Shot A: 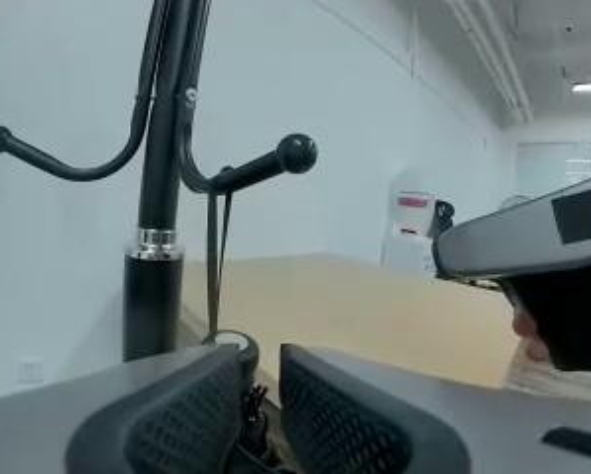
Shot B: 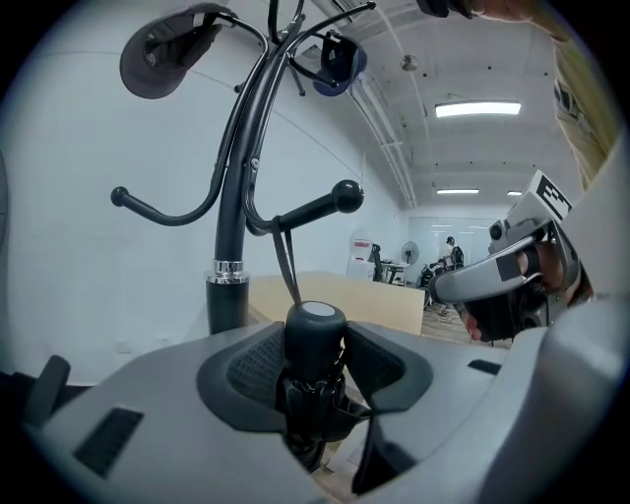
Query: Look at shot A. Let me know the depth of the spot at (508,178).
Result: 16.3 feet.
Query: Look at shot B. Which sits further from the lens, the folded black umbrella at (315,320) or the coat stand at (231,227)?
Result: The coat stand.
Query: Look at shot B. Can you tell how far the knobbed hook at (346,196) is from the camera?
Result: 0.3 feet.
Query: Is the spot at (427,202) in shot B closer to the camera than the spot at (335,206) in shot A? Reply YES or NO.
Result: NO.
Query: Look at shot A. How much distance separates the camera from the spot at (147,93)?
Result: 0.7 feet.
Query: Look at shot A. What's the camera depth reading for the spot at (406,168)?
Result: 7.9 feet.
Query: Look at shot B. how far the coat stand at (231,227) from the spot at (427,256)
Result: 20.1 feet.
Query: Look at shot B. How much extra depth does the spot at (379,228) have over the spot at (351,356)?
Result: 10.6 feet.
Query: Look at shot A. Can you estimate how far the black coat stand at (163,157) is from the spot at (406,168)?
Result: 8.1 feet.
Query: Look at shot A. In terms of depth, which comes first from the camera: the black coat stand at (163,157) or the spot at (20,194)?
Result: The black coat stand at (163,157).
